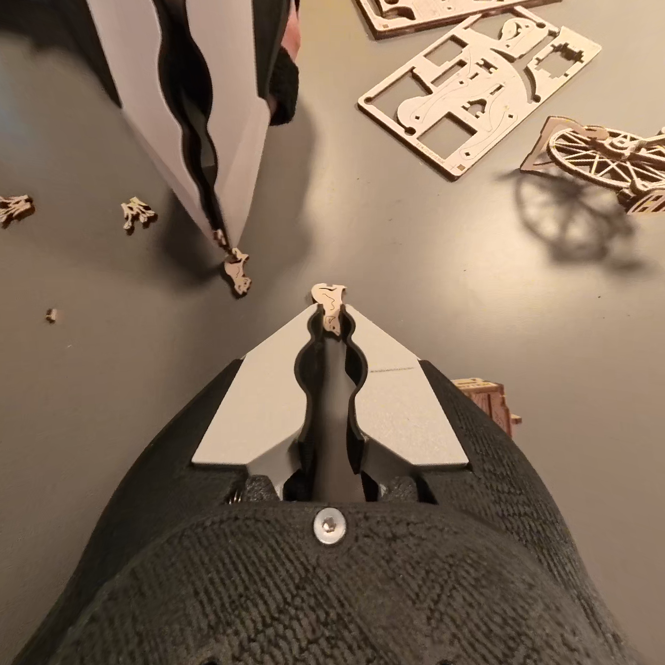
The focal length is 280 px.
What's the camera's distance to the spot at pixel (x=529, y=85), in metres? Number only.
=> 0.203
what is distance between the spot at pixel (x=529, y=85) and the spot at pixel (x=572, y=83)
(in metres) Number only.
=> 0.032
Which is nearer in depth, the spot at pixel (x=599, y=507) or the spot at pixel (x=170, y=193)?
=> spot at pixel (x=599, y=507)
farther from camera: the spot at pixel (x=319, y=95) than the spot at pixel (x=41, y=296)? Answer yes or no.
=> yes
